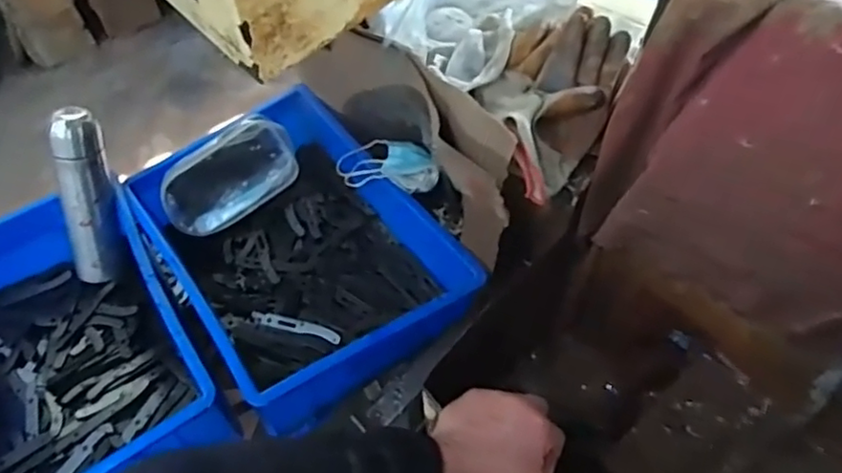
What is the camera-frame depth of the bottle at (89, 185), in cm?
81.8
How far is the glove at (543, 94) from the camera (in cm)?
63.0
